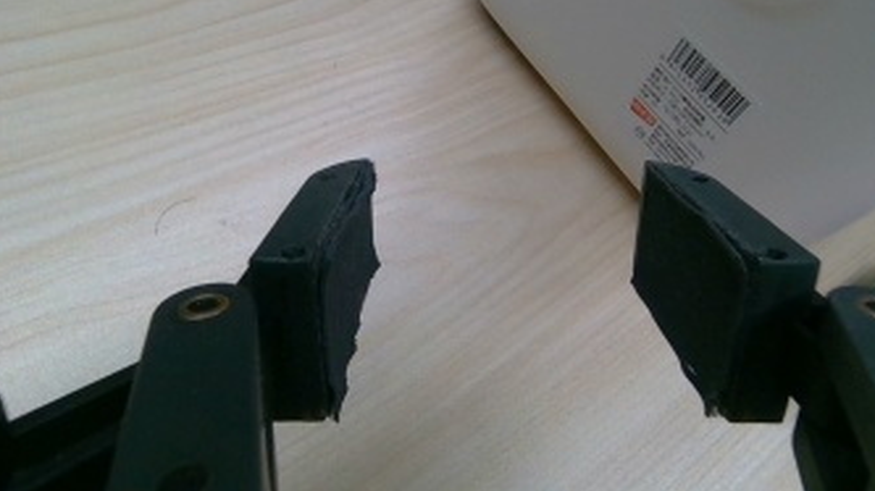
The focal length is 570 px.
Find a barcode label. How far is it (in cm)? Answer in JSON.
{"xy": [716, 90], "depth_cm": 14.2}
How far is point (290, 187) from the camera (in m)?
0.17
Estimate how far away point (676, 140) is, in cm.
15.9
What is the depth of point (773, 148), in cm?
13.8
